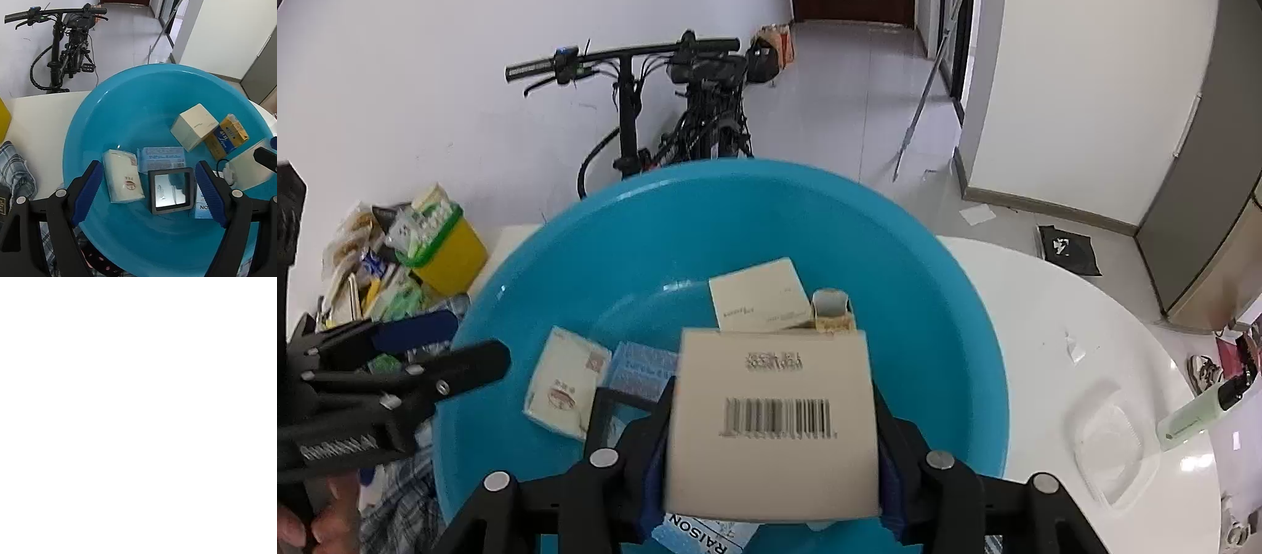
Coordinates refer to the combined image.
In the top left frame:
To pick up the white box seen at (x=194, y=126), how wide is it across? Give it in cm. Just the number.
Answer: 7.9
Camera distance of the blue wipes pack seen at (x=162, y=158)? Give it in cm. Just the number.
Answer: 23.8
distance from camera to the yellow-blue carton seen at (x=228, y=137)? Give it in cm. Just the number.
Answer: 24.4
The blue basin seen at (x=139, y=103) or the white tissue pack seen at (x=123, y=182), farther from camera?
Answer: blue basin
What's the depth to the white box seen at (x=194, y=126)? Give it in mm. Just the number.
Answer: 245
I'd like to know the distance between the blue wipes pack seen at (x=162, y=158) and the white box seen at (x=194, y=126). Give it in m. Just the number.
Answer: 0.075
